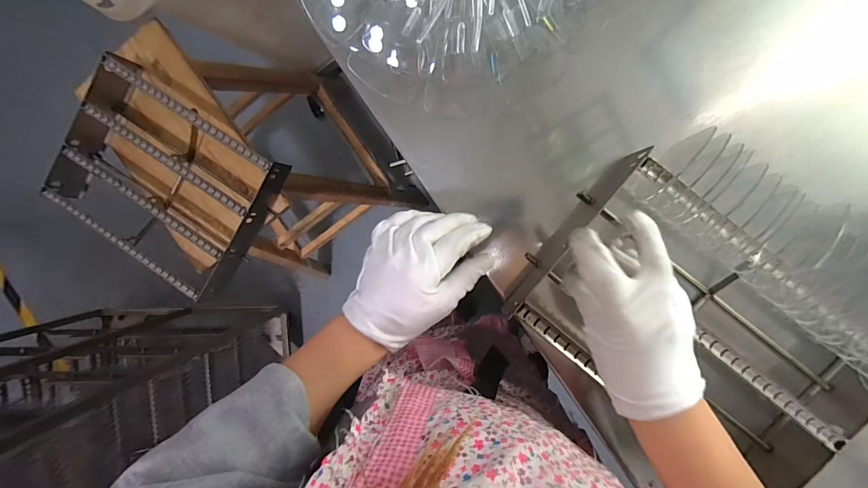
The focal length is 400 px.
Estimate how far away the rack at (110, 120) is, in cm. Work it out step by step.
Edge pixels: (72, 122), (254, 241)
Real size ≈ 34.2 cm
Size in pixels = sqrt((254 - 72)^2 + (241 - 122)^2) = 217 px
Depth = focal length * real size / size in pixels = 400 * 34.2 / 217 = 63.0 cm
